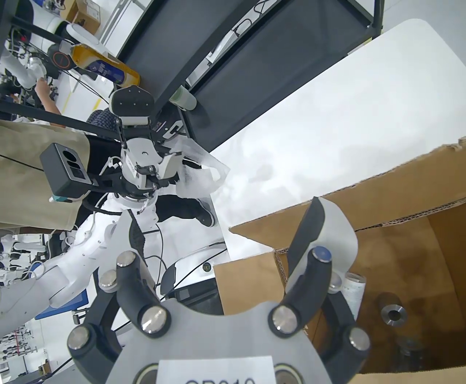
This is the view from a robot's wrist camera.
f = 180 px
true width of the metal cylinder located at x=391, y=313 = 0.039 m
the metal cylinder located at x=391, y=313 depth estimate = 0.284 m
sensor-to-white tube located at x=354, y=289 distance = 0.304 m
